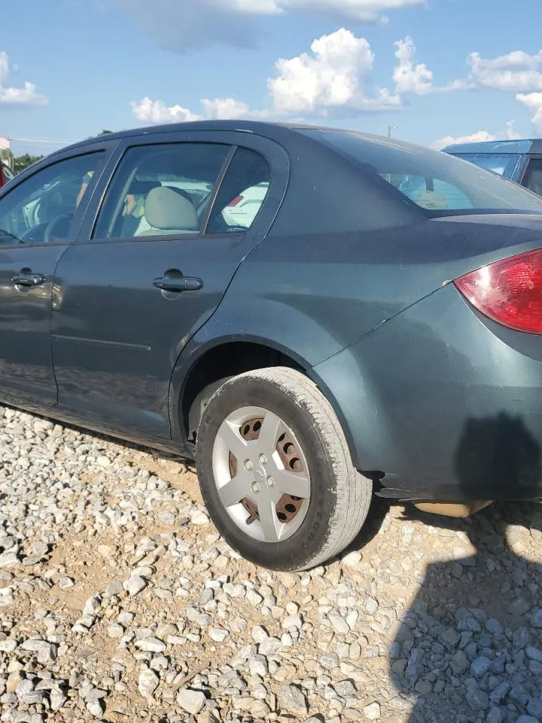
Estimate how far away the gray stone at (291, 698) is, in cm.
223.0
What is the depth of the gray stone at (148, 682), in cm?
231.0
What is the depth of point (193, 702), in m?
2.221
